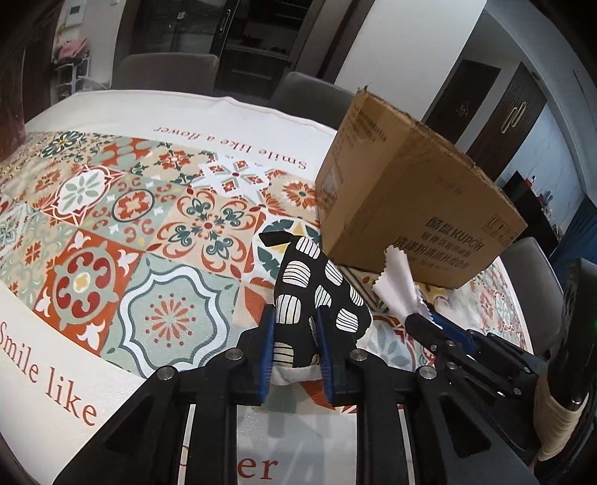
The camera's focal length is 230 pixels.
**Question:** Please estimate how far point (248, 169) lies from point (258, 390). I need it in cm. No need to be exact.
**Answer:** Roughly 28cm

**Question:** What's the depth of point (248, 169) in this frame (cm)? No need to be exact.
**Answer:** Roughly 29cm

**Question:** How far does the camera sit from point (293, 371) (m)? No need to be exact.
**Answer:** Roughly 0.10m

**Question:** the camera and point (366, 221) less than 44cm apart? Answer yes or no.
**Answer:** Yes

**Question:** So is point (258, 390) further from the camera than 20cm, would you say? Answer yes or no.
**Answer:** No

